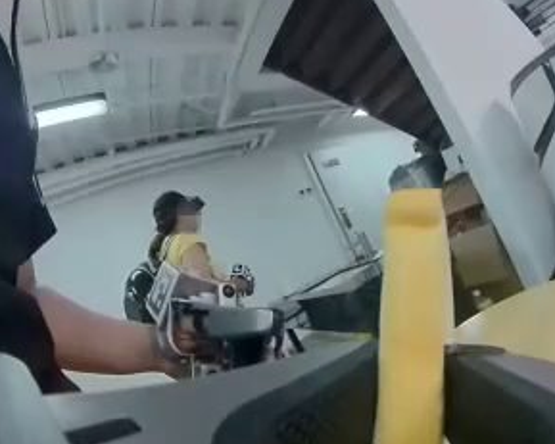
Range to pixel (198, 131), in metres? ~3.528 metres
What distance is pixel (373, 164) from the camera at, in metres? ~4.305 metres
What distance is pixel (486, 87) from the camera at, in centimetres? ~110.3 centimetres
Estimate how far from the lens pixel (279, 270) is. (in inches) ~137.8 inches
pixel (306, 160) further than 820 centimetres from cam No
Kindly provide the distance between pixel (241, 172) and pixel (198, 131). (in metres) ~0.681 metres
